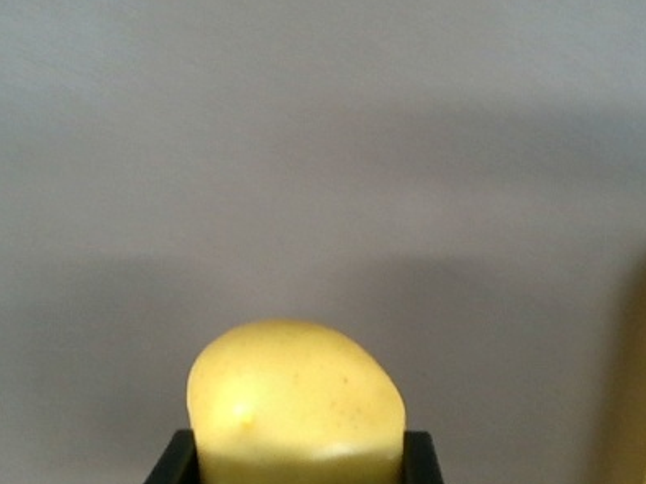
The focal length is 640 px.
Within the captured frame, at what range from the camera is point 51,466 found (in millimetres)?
286

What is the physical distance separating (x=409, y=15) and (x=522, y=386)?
165 mm

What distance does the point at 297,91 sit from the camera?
0.25 metres

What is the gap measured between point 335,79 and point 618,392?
186 millimetres

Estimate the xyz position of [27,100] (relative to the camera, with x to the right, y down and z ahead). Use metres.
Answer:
(-0.114, -0.055, 0.249)

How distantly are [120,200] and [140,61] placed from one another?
0.06 metres

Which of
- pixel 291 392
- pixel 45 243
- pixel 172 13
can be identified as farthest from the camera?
pixel 45 243

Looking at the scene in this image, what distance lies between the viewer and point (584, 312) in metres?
0.27

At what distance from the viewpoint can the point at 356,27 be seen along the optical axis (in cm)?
24.4

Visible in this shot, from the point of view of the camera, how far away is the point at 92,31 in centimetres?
24.3

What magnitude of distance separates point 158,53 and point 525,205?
0.518 ft

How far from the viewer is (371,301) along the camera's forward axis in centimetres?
26.9

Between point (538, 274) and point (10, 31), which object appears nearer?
point (10, 31)

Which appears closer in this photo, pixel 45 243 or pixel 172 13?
pixel 172 13

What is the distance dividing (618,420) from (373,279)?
0.13 meters

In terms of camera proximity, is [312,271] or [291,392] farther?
[312,271]

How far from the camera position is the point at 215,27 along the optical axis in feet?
0.80

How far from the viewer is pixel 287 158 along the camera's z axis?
0.26 m

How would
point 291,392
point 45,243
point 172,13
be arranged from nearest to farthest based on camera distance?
point 291,392
point 172,13
point 45,243

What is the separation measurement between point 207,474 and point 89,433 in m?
0.17

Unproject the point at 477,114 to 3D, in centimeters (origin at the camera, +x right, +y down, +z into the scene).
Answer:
(6.2, -5.1, 25.1)

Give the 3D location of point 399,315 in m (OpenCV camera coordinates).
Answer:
(0.033, 0.032, 0.271)

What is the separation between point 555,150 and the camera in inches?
10.03
